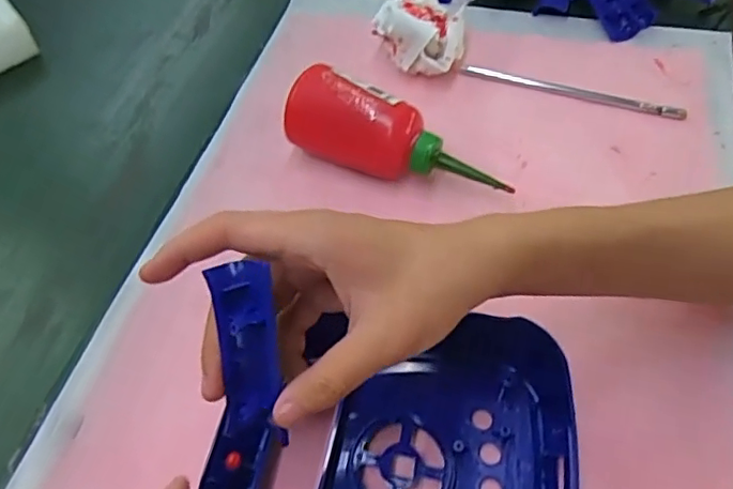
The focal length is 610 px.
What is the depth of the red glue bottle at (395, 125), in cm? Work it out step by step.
Edge pixels: (289, 89), (512, 193)
True size ≈ 17.9 cm
Apparent size = √((512 - 289)² + (193 - 89)²) = 246 px
Depth = focal length · true size / apparent size = 610 · 17.9 / 246 = 44.4 cm
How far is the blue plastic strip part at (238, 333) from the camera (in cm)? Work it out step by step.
Edge pixels: (235, 261), (263, 422)
True size ≈ 7.1 cm
Apparent size = √((263 - 235)² + (422 - 261)²) = 163 px
Depth = focal length · true size / apparent size = 610 · 7.1 / 163 = 26.6 cm
